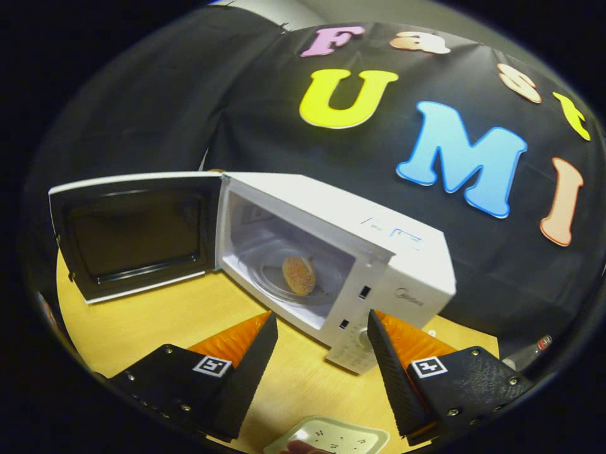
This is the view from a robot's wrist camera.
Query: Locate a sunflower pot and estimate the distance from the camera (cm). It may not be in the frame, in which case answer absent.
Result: absent
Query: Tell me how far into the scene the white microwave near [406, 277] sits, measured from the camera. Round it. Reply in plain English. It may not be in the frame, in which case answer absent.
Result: 18cm or so.
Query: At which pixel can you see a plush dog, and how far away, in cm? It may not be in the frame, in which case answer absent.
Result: absent
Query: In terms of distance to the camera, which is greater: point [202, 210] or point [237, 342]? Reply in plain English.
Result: Point [202, 210].
